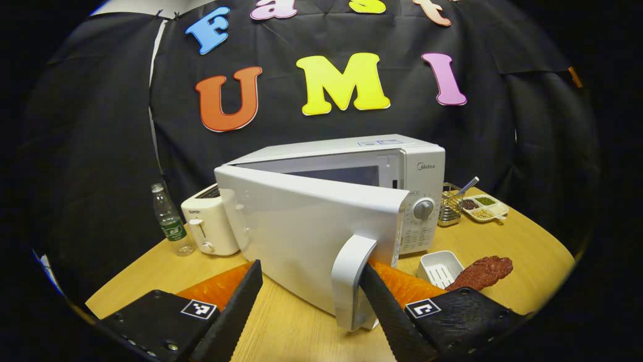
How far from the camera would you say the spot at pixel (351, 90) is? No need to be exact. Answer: 701 mm.
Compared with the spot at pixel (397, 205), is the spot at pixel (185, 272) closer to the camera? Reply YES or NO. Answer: NO.
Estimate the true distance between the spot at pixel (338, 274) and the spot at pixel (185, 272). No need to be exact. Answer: 414 mm.
